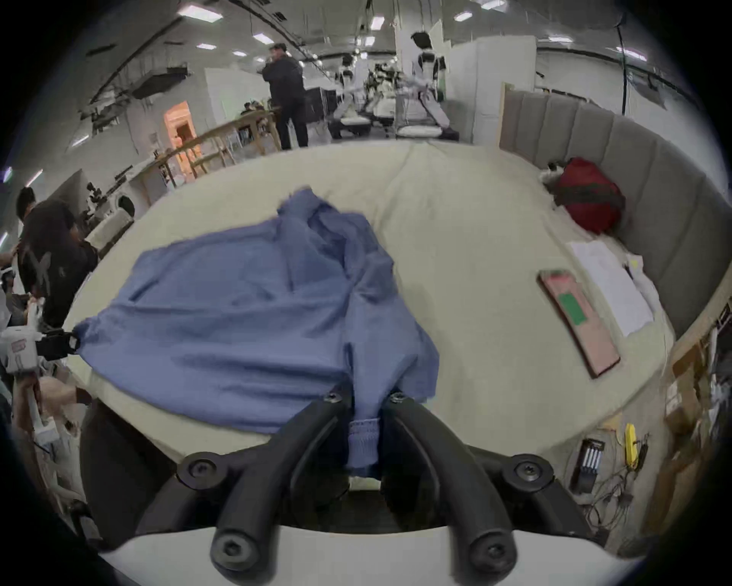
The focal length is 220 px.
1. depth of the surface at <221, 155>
Somewhere near 83.7 in.
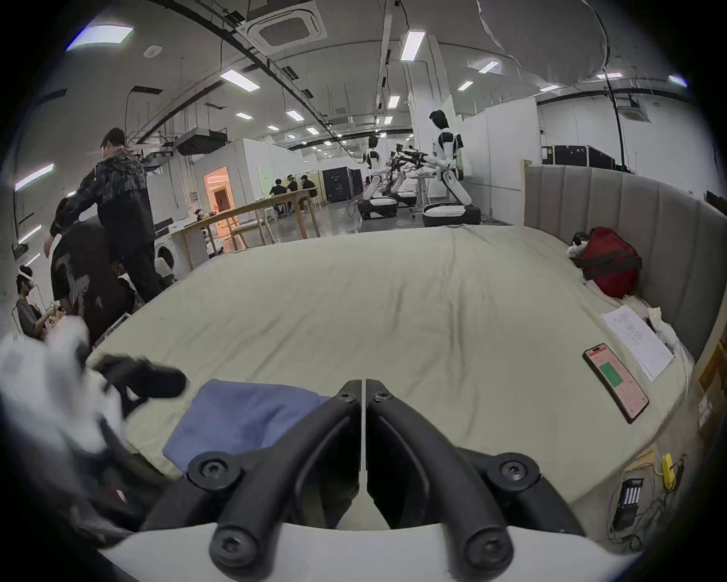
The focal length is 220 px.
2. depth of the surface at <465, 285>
Somewhere near 19.4 in.
